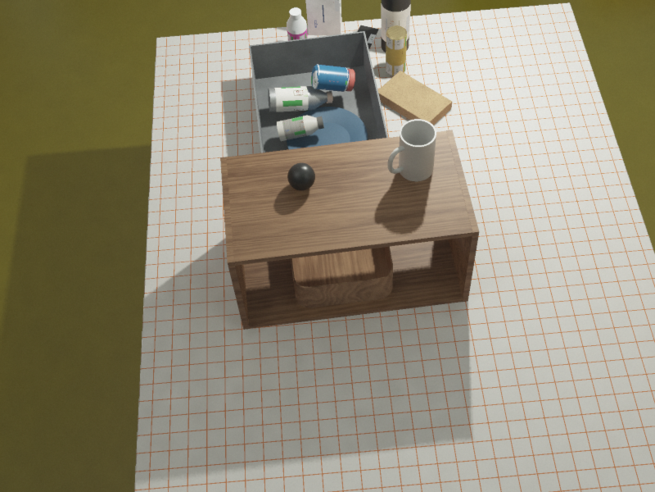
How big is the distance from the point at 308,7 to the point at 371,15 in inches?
41.37

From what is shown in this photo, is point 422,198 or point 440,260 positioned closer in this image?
point 422,198

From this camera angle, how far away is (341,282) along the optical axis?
2021 mm

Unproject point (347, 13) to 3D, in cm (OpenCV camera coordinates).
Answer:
(7.6, -88.0, 343.4)

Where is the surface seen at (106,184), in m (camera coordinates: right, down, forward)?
(-0.736, -0.203, 3.009)

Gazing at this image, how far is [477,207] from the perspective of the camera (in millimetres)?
2143

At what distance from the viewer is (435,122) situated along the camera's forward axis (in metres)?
2.29

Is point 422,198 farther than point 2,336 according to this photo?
No

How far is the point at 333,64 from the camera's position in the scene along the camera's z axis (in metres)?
2.40

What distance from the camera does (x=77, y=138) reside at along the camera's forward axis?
123.27 inches

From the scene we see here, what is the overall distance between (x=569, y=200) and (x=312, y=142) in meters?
0.64

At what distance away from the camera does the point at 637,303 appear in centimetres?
197.6

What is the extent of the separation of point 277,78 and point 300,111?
13.7cm

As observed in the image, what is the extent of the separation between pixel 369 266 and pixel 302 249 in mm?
305

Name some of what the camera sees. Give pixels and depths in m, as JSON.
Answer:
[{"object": "can", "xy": [395, 50], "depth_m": 2.319}, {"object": "mug", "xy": [413, 156], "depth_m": 1.795}]

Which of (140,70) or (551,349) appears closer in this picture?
(551,349)

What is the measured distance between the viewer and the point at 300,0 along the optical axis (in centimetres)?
348.8

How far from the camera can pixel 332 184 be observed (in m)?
1.86
